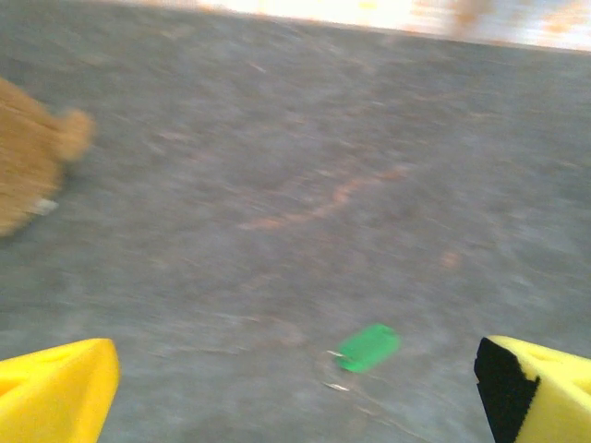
[INFO] required lateral move for the green-headed key: Right
[INFO] fingertip plane to the green-headed key: 14 centimeters
